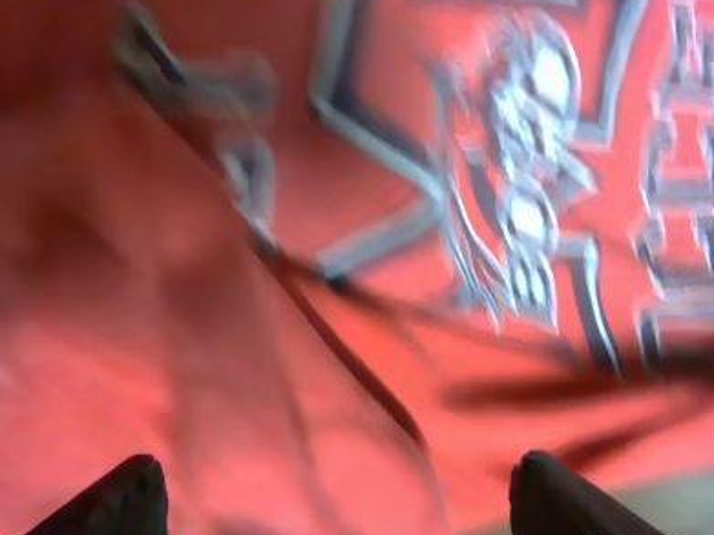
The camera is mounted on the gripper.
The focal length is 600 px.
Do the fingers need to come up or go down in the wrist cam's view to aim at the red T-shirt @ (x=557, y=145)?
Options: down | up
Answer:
up
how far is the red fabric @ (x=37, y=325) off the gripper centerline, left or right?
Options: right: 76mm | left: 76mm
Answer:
left: 76mm
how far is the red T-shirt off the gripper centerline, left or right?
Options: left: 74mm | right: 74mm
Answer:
right: 74mm
